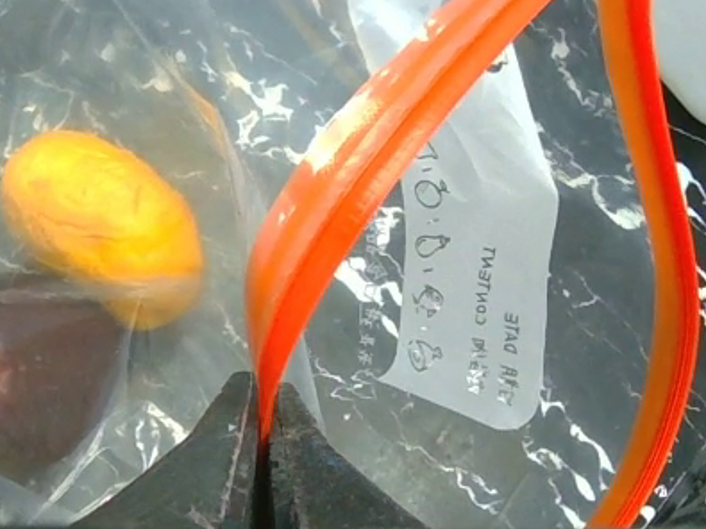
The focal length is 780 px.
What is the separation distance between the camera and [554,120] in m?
0.44

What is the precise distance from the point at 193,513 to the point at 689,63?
42.8 centimetres

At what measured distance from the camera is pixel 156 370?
318mm

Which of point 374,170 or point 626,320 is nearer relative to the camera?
point 374,170

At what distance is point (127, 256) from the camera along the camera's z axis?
300mm

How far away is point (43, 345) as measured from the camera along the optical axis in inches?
11.59

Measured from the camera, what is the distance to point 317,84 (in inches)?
15.32

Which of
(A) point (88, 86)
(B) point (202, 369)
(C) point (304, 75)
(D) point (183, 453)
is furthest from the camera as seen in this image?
(C) point (304, 75)

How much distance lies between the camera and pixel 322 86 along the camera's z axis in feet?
1.28

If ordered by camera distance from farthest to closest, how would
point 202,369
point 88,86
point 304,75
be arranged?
1. point 304,75
2. point 88,86
3. point 202,369

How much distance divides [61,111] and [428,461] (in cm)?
23.0

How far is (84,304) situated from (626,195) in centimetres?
29.1

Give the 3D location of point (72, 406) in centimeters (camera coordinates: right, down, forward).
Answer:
(-11.1, 5.6, 29.4)

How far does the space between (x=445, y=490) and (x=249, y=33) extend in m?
0.24

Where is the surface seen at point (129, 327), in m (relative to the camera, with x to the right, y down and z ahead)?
(-0.093, 0.026, 0.313)

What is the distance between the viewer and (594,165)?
434 mm

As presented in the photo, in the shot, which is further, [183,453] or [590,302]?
[590,302]

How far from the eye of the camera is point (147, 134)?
35.6cm

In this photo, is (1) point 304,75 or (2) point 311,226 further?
(1) point 304,75

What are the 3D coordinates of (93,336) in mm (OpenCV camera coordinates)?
(-105, 29, 303)

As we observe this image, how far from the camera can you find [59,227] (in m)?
0.30

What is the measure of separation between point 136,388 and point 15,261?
0.07m

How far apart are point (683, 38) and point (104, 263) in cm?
32.5
